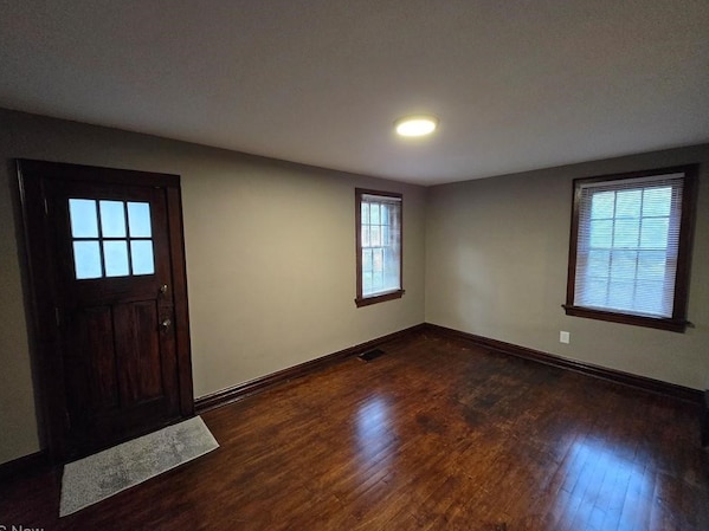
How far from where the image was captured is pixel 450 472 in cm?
194

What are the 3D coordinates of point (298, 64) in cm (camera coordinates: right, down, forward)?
(-26, -92, 136)

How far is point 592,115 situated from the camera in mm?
1980

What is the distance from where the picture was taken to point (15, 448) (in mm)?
1876

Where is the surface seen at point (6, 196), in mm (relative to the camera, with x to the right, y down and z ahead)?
(-2140, -422, 1797)

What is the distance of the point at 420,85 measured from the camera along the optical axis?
61.5 inches

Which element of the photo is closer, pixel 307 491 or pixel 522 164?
pixel 307 491

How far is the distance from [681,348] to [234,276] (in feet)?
13.7

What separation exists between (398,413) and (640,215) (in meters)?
2.98

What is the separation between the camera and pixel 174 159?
93.7 inches

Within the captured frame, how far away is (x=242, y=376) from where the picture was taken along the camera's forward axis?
286 cm

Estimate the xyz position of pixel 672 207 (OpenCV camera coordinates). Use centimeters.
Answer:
(288, -53, 278)

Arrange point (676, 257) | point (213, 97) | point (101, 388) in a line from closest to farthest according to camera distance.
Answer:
1. point (213, 97)
2. point (101, 388)
3. point (676, 257)

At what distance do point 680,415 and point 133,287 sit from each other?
4522 millimetres

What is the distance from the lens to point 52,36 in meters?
1.14

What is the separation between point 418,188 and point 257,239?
8.84ft

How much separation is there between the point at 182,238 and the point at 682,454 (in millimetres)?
3974

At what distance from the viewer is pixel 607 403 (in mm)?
2747

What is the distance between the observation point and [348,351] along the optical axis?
3.81 metres

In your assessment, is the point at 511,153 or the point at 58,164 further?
the point at 511,153

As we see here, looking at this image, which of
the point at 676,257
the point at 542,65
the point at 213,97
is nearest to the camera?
the point at 542,65

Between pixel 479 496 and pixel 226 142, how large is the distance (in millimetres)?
3037

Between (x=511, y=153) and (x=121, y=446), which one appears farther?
(x=511, y=153)
